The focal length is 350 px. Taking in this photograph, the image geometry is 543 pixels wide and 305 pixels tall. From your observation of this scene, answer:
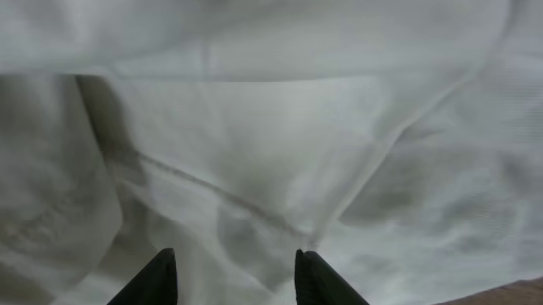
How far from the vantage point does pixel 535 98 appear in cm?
8.2

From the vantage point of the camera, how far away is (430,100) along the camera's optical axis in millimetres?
84

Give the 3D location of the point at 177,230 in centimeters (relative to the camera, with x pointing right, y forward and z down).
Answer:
(-3.2, 11.8, 2.6)

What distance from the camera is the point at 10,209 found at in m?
0.09

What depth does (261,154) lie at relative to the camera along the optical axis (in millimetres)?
102

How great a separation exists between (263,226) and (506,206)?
0.223 feet

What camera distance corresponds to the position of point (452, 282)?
0.384 ft

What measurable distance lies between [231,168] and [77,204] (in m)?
0.05

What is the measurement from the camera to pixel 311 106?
0.295ft

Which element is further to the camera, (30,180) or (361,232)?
(361,232)

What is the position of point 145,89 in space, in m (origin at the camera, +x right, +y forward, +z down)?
(-0.034, 0.092, -0.017)

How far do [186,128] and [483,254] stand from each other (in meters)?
0.09

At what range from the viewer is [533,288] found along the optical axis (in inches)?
5.13

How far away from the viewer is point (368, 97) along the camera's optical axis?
86 millimetres

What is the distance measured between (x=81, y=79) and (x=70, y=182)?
0.03 m

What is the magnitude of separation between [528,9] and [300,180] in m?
0.07

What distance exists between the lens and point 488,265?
109mm

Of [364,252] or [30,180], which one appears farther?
[364,252]

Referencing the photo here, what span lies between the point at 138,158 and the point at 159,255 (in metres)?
0.04

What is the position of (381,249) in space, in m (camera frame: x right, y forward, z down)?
(0.034, 0.112, 0.030)

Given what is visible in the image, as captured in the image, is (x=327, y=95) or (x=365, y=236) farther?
(x=365, y=236)
